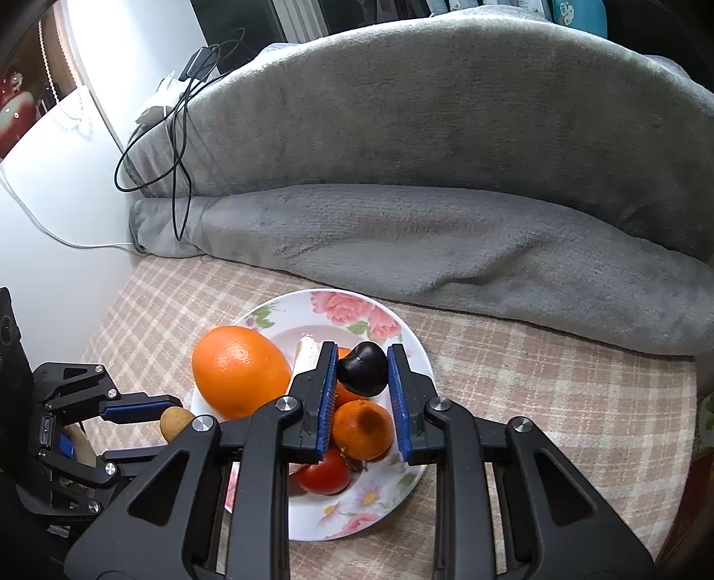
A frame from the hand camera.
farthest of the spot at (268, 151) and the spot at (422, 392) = spot at (268, 151)
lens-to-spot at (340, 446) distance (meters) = 0.13
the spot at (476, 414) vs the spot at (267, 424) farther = spot at (476, 414)
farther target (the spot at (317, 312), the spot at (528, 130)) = spot at (317, 312)
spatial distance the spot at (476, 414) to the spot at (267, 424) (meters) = 0.14
